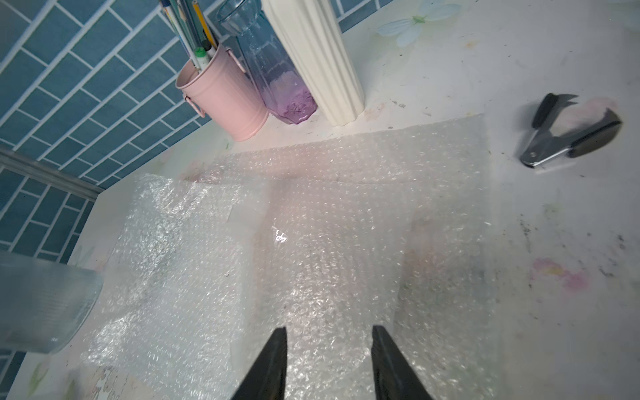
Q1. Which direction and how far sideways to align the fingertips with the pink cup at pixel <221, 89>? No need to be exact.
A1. left by 6 inches

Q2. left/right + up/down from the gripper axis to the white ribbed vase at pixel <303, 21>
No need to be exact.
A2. left by 1 inch, up by 5 inches

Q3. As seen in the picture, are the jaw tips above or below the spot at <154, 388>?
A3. above

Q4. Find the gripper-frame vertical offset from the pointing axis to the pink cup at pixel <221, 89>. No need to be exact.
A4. up by 3 inches

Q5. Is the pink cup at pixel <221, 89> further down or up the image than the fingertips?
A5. up

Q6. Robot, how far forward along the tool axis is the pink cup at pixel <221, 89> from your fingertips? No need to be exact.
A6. 12 inches

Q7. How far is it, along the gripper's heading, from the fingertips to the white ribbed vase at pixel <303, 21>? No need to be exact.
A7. 8 inches

